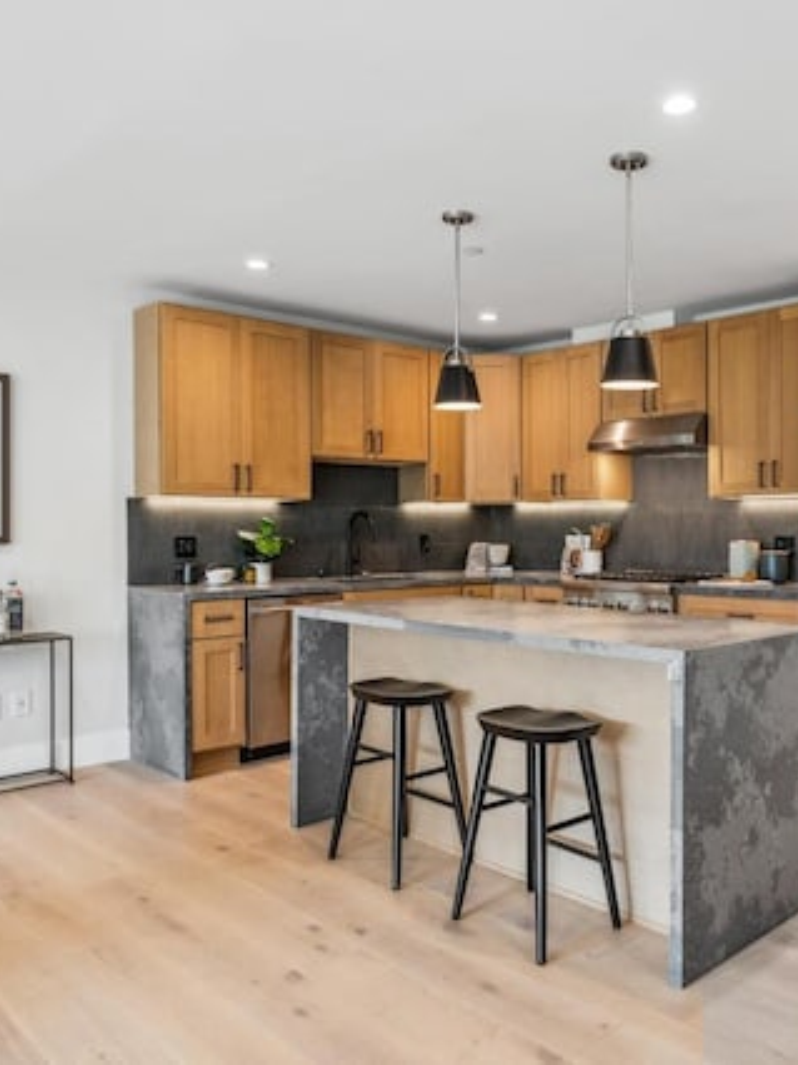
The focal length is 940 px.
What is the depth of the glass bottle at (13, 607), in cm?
450.4
